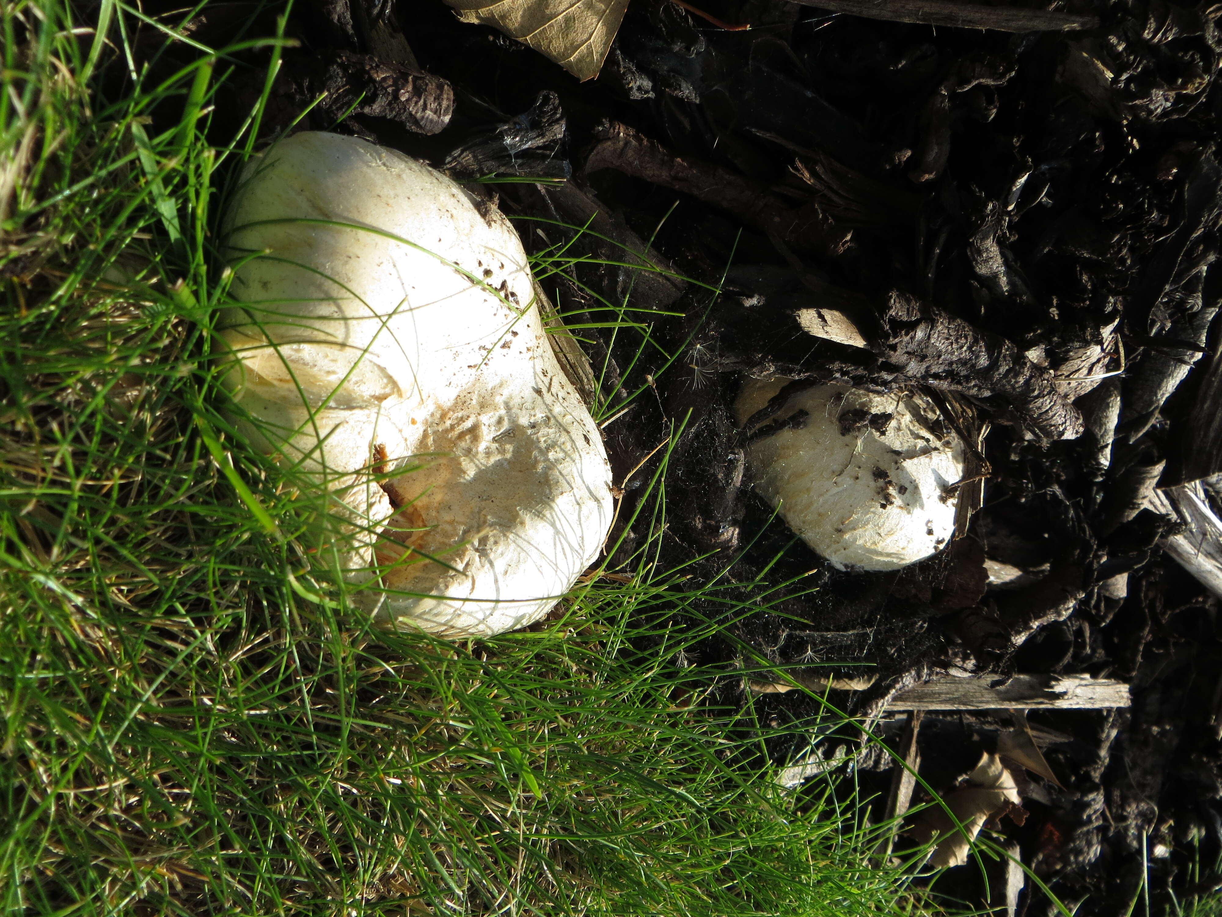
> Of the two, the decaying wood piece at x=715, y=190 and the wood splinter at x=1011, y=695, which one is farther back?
wood splinter
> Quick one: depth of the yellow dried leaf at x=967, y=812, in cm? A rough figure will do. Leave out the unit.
22
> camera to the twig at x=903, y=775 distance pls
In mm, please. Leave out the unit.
218
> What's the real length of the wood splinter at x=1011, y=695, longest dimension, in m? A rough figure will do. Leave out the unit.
0.06
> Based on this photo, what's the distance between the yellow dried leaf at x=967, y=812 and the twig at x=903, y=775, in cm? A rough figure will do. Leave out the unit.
2
